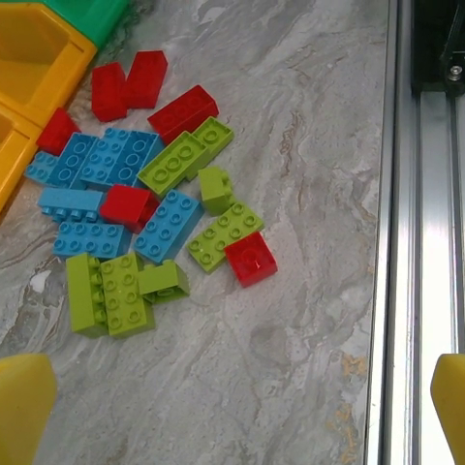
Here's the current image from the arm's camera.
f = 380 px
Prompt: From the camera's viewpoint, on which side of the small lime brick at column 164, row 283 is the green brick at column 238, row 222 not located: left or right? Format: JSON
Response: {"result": "left"}

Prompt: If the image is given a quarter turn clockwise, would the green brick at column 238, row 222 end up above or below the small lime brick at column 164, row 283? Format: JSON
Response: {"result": "below"}

